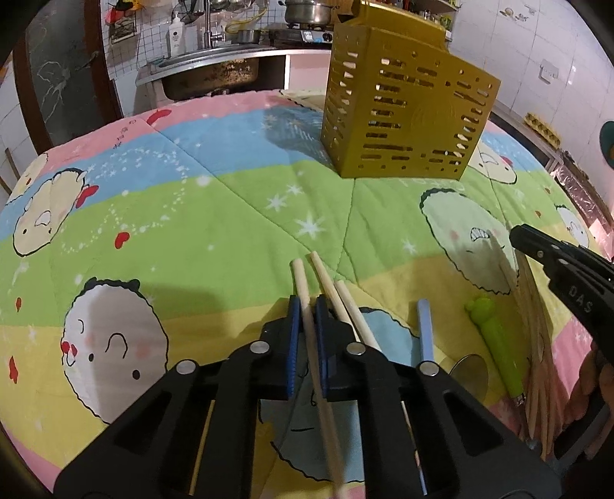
What's the depth of the loose chopsticks at [347, 303] in this frame (centimetres)? Number only. 12.3
I'd like the distance from the camera to point [431, 303]. Report lengths in centimetres. Number only. 12.8
Do you think point [404, 172] or point [353, 302] is closer to the camera? point [353, 302]
